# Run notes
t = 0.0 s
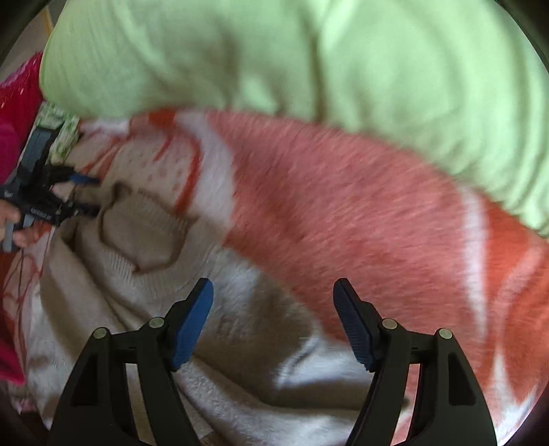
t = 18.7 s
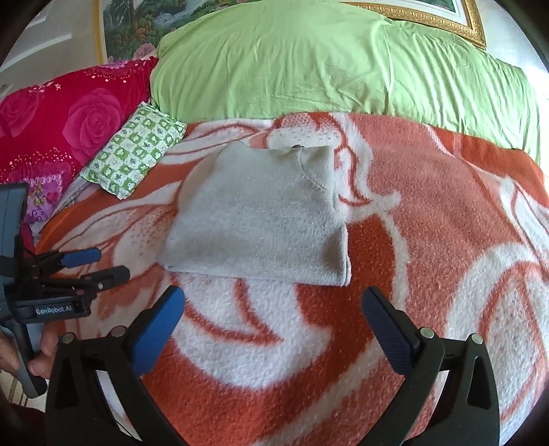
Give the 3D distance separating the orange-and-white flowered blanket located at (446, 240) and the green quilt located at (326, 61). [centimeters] 46.7cm
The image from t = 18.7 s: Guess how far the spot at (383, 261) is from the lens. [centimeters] 22.6cm
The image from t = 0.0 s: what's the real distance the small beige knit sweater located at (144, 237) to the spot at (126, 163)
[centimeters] 14.9cm
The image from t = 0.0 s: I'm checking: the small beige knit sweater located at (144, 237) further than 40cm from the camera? no
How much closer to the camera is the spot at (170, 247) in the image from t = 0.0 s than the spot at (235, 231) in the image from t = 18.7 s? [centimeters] 8.7cm
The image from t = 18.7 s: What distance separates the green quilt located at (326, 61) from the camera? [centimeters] 38.9cm
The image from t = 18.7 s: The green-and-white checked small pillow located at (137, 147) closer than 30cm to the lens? no
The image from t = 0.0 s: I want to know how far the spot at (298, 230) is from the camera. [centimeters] 15.9cm
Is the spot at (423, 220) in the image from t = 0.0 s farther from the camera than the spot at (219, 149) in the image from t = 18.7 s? no
